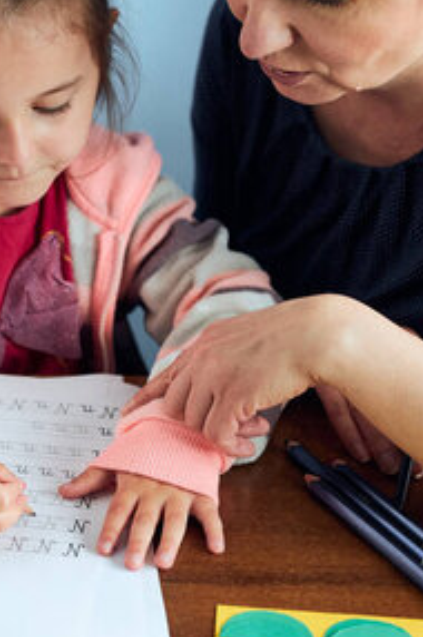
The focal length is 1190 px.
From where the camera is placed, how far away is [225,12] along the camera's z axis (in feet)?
3.68

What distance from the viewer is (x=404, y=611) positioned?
0.68 m

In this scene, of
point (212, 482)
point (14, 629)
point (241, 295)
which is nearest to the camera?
point (14, 629)

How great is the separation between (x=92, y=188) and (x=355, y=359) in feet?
1.16

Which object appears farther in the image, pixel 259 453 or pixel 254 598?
pixel 259 453

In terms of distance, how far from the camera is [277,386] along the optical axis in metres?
0.78

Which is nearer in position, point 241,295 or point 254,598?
point 254,598

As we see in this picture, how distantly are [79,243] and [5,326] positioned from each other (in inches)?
3.8

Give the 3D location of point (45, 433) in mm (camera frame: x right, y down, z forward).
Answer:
(-119, 82, 844)

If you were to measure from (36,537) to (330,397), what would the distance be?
0.85 feet

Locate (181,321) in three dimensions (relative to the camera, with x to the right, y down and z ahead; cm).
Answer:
(-2, 0, 96)

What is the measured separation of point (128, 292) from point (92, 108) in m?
0.18

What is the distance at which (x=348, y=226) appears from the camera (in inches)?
41.7

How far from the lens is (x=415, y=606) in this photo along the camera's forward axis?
69 cm

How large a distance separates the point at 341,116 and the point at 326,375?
14.2 inches

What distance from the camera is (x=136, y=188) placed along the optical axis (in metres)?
1.03

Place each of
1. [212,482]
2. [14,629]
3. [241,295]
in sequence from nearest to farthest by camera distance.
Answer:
[14,629] < [212,482] < [241,295]

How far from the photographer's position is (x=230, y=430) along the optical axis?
79 centimetres

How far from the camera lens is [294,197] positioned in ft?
3.62

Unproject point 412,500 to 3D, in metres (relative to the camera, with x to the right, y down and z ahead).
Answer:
(0.13, 0.12, 0.81)

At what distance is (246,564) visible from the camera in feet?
2.35

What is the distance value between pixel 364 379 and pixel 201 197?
0.51m

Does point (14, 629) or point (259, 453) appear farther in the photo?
point (259, 453)
